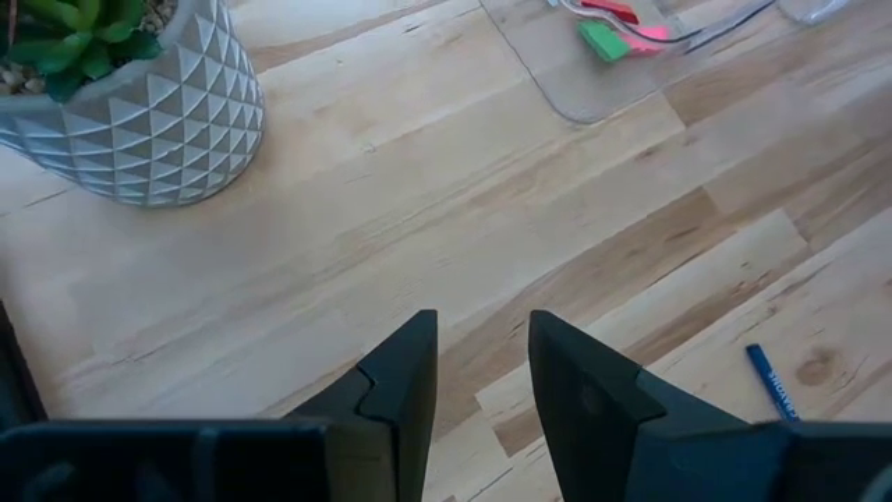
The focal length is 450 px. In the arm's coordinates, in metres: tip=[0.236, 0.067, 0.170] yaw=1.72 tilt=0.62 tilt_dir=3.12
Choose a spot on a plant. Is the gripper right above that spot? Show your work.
Plant: pixel (73, 39)
Where the gripper would land: (430, 361)
Error right in the picture ≈ -0.149 m
Error up in the picture ≈ 0.113 m
Picture right, in the arm's axes = (cos(yaw), sin(yaw)) = (cos(1.72), sin(1.72)) = (-0.149, 0.989)
Picture up, in the arm's axes = (-sin(yaw), cos(yaw)) = (-0.989, -0.149)
Move = error right · picture right + error up · picture up = -0.149 · (-0.149, 0.989) + 0.113 · (-0.989, -0.149) = (-0.090, -0.164) m
Goal = tip + move = (0.236, 0.067) + (-0.090, -0.164) = (0.146, -0.097) m
Distance to move = √((-0.090)² + (-0.164)²) = 0.187 m
Lined up (within 0.02 m)? 0.187 ≥ 0.02, so no
